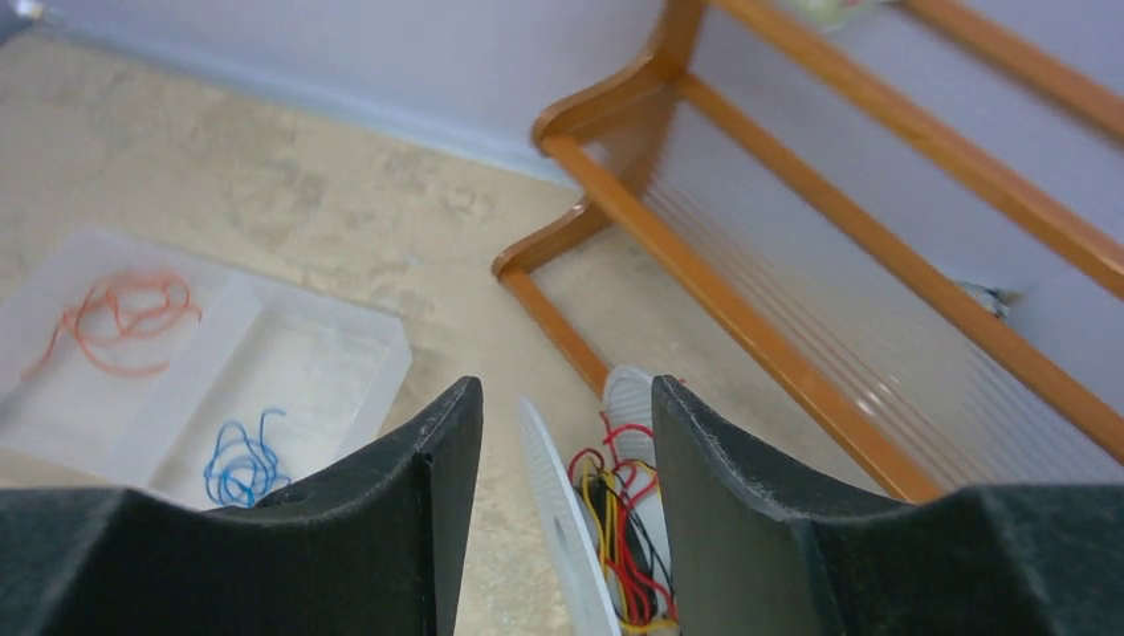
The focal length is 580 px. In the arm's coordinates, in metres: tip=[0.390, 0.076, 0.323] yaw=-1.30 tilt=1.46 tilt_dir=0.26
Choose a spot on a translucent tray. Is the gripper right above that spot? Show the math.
Translucent tray: at (286, 350)
Where the gripper would land: (552, 579)
Error right in the image ≈ -0.227 m
Error up in the image ≈ 0.175 m
Image right, in the arm's axes = (cos(yaw), sin(yaw)) = (cos(-1.30), sin(-1.30)) = (0.267, -0.964)
Image up, in the arm's axes = (-sin(yaw), cos(yaw)) = (0.964, 0.267)
Move = error right × image right + error up × image up = -0.227 × (0.267, -0.964) + 0.175 × (0.964, 0.267) = (0.108, 0.266) m
Goal = tip + move = (0.390, 0.076) + (0.108, 0.266) = (0.498, 0.342) m
Length of the move = √(0.108² + 0.266²) = 0.287 m
Lined up (within 0.02 m)? 0.287 ≥ 0.02, so no
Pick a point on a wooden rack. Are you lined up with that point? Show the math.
Wooden rack: at (583, 115)
Where the gripper would land: (552, 579)
Error right in the image ≈ 0.016 m
Error up in the image ≈ 0.287 m
Image right, in the arm's axes = (cos(yaw), sin(yaw)) = (cos(-1.30), sin(-1.30)) = (0.267, -0.964)
Image up, in the arm's axes = (-sin(yaw), cos(yaw)) = (0.964, 0.267)
Move = error right × image right + error up × image up = 0.016 × (0.267, -0.964) + 0.287 × (0.964, 0.267) = (0.281, 0.061) m
Goal = tip + move = (0.390, 0.076) + (0.281, 0.061) = (0.671, 0.137) m
Length of the move = √(0.281² + 0.061²) = 0.288 m
Lined up (within 0.02 m)? 0.288 ≥ 0.02, so no
